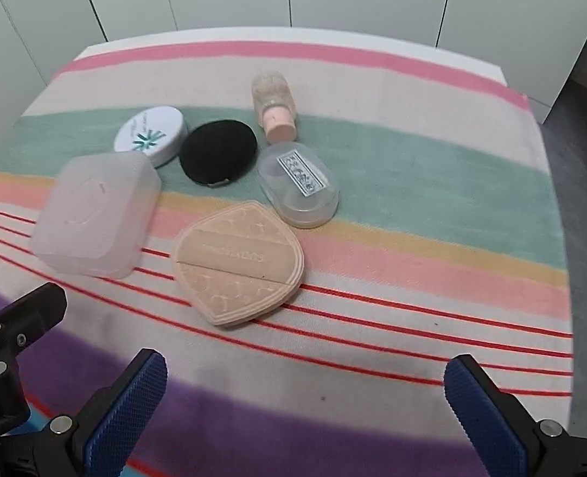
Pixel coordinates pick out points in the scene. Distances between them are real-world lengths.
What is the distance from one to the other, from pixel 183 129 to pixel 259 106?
0.057 meters

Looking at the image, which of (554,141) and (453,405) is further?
(554,141)

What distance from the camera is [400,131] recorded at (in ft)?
0.735

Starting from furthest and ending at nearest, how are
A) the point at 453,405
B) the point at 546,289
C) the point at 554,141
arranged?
the point at 554,141 → the point at 546,289 → the point at 453,405

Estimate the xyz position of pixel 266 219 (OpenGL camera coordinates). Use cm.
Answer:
(-1.4, 1.0, -17.7)

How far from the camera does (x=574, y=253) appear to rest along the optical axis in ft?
2.149

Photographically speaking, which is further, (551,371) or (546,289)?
(546,289)

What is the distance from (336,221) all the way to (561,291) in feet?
0.501

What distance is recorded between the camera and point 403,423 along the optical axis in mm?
135

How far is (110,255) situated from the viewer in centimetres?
16.7

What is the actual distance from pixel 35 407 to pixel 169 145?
0.649ft

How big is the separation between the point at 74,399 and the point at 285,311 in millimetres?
136

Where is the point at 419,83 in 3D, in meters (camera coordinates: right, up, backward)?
(0.108, 0.136, -0.253)

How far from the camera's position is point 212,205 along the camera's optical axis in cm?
20.2

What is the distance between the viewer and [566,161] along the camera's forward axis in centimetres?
80.0

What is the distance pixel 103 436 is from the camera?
6.2 centimetres

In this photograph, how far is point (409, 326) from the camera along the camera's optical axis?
0.158m

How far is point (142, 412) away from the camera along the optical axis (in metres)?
0.085

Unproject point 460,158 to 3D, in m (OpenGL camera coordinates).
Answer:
(0.117, 0.058, -0.210)

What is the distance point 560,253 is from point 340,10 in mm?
985

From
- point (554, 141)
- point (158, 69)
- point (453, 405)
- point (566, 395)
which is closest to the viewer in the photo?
point (453, 405)

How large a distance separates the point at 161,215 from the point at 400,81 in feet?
0.717
